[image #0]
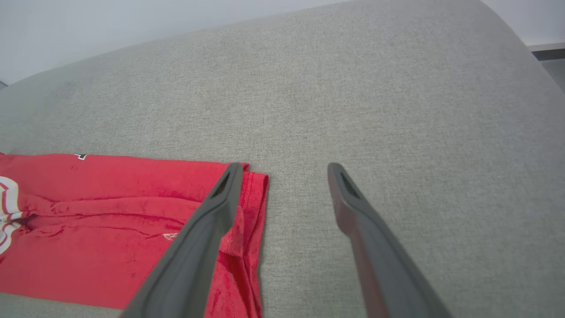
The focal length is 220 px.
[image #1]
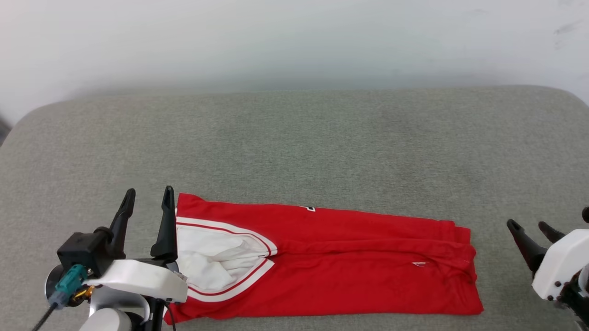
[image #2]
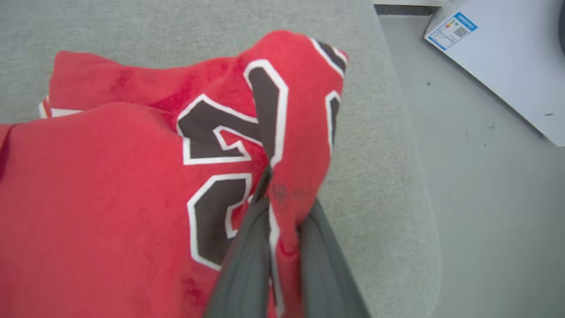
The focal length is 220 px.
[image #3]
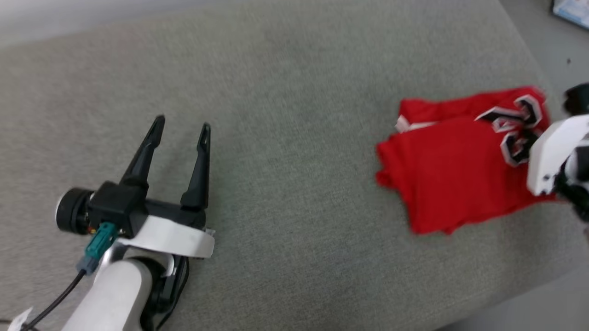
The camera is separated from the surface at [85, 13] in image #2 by 147 mm.
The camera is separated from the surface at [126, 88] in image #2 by 134 mm.
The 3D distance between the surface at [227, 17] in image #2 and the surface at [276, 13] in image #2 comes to 43 mm.
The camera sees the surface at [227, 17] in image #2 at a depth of 171 mm.
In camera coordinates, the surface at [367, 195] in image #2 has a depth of 174 mm.
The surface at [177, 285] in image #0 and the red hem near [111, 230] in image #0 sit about 214 mm from each other.
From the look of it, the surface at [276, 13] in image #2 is 183 mm from the camera.
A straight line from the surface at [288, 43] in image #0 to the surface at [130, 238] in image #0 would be 300 mm long.
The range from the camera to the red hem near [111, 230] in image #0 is 210 mm.
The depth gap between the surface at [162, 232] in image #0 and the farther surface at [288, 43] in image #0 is 103 mm.
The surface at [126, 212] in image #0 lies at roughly 210 mm from the camera.
